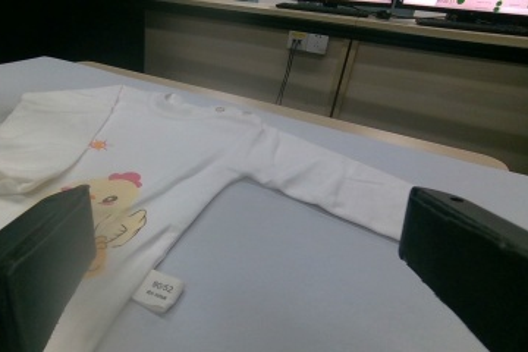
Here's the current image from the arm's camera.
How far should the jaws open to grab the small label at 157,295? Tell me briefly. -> The breadth of the small label at 157,295 is about 0.9 in.
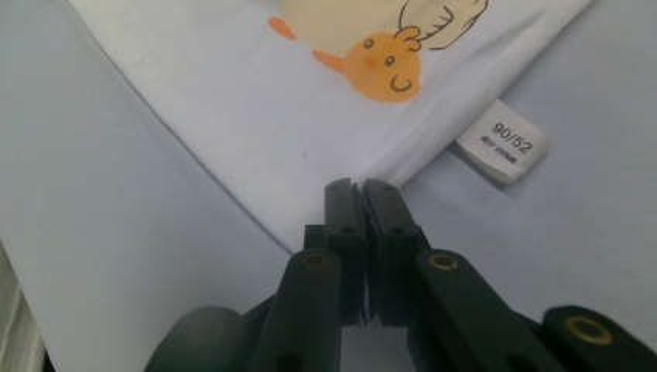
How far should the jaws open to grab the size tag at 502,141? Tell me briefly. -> The breadth of the size tag at 502,141 is about 0.9 in.
